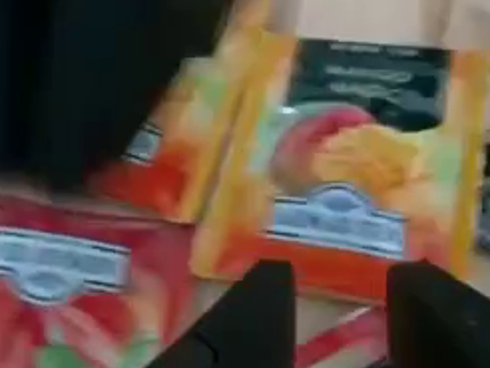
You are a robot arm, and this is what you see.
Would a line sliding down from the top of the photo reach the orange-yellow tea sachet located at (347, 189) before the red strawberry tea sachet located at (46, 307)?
yes
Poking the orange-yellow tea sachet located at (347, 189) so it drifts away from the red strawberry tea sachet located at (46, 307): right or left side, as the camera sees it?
left
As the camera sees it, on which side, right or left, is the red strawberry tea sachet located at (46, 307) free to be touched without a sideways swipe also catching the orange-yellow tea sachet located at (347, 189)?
left
